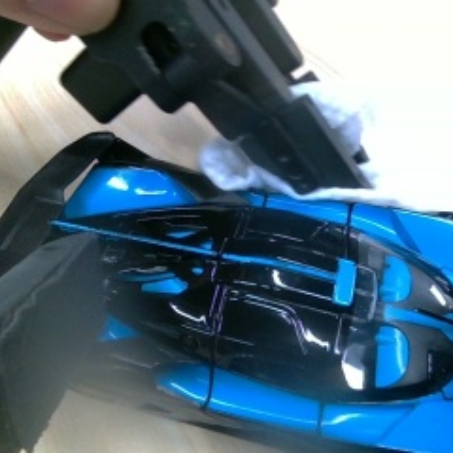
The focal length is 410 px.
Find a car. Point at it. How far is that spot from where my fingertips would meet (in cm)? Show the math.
Where the fingertips would meet: at (282, 257), depth: about 11.2 cm
Car: at (291, 302), depth: about 8.8 cm
Ahead = object depth - fingertip depth = 8.8 - 11.2 = -2.4 cm
Right of the fingertips: about 0.0 cm
Down from the fingertips: about 0.8 cm
Total distance = sqrt(ahead^2 + right^2 + down^2) = sqrt((-2.4)^2 + 0.0^2 + 0.8^2) = 2.5 cm
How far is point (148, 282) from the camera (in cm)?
9.6
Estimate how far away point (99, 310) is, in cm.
7.9
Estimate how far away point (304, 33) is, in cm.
21.1
